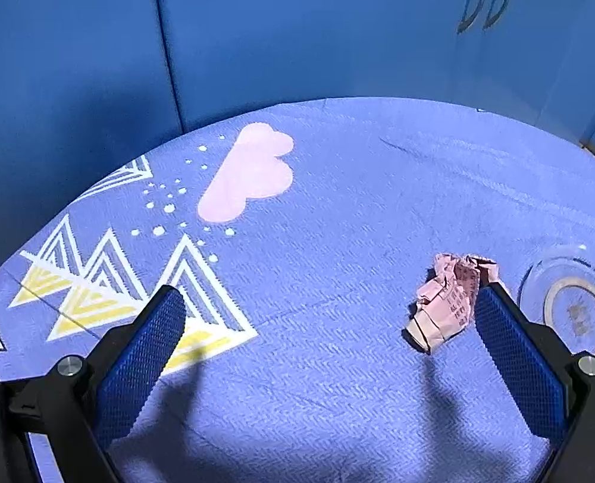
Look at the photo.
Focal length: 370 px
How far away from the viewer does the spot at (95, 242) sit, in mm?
188 millimeters.

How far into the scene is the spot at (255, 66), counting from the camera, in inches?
About 11.9 inches.

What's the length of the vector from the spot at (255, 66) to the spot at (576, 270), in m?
I'd say 0.305 meters.

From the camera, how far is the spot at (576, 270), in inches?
7.1 inches.

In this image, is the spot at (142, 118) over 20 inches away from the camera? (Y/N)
N

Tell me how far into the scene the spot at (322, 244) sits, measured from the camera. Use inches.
7.6 inches from the camera.

